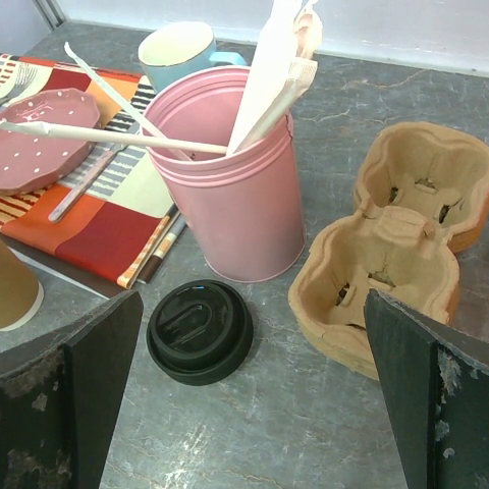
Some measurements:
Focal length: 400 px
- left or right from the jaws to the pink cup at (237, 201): Left
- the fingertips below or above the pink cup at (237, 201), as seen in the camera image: Below
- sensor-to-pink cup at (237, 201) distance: 275 mm
